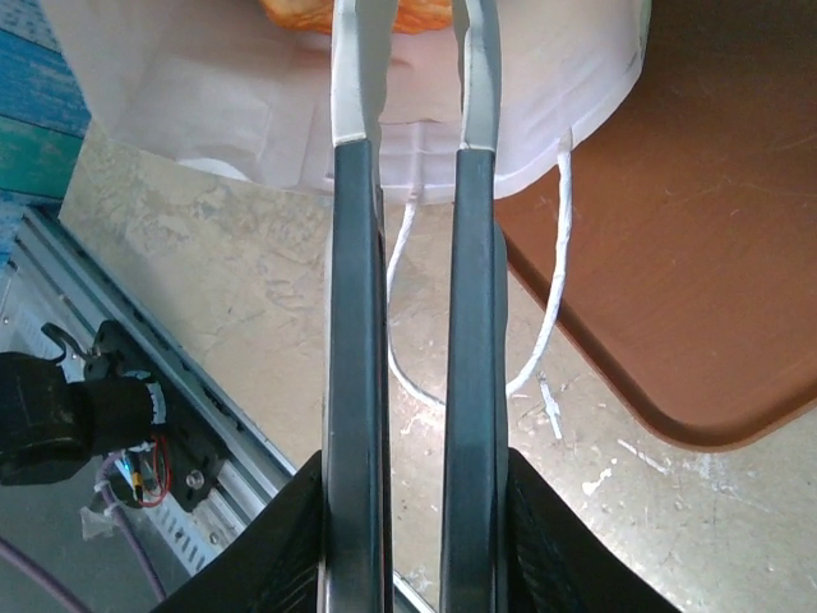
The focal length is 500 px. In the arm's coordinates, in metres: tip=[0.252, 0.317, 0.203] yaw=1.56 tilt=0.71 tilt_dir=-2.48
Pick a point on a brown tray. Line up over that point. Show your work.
Brown tray: at (691, 307)
Going straight down, the gripper lands at: (416, 474)
Offset right in the picture ≈ 0.049 m
Offset up in the picture ≈ 0.038 m
Picture right, in the arm's axes = (cos(yaw), sin(yaw)) = (cos(1.56), sin(1.56)) = (0.011, 1.000)
Picture up, in the arm's axes = (-sin(yaw), cos(yaw)) = (-1.000, 0.011)
Move = offset right × picture right + offset up × picture up = 0.049 × (0.011, 1.000) + 0.038 × (-1.000, 0.011) = (-0.037, 0.049) m
Goal = tip + move = (0.252, 0.317) + (-0.037, 0.049) = (0.215, 0.366) m
Length of the move = √((-0.037)² + 0.049²) = 0.061 m
Already lined up (within 0.02 m)? 0.061 ≥ 0.02, so no
